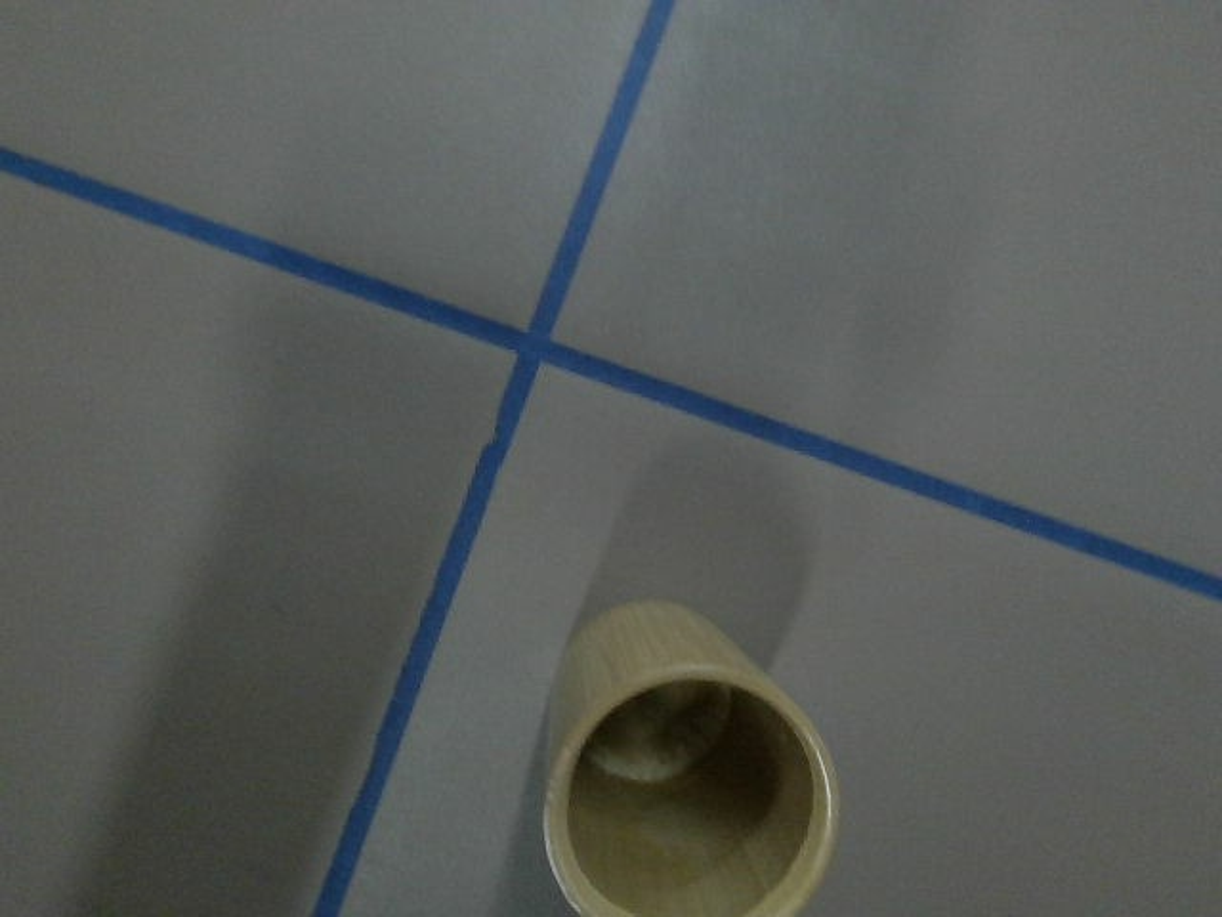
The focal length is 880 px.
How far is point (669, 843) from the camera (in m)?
0.300
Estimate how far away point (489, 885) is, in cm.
36.4
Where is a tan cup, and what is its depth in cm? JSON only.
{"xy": [694, 801], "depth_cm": 33.2}
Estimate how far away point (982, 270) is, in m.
0.378
